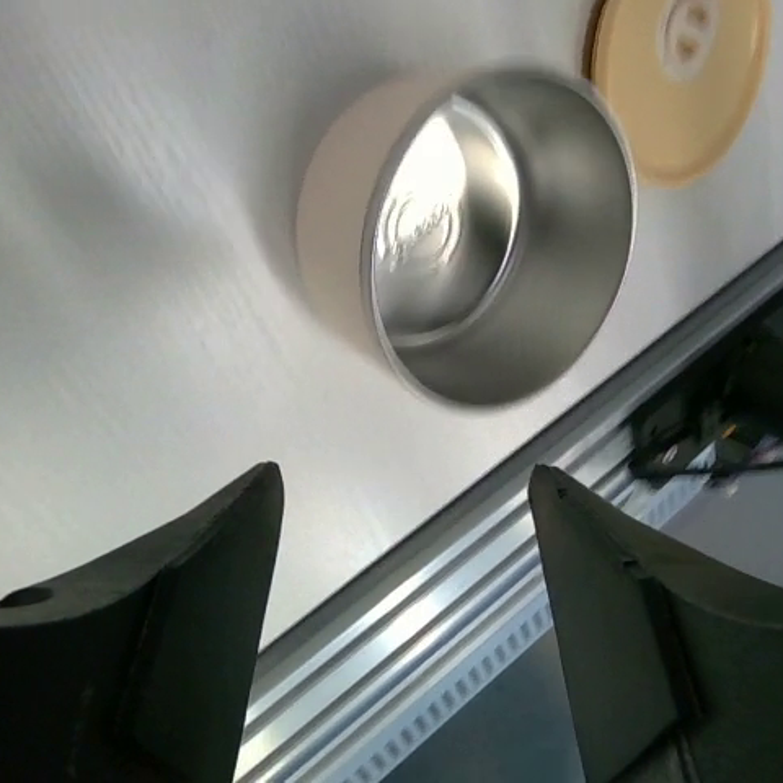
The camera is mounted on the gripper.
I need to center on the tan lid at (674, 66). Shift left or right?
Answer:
The tan lid at (674, 66)? right.
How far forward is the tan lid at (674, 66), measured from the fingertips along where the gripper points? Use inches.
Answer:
8.9 inches forward.
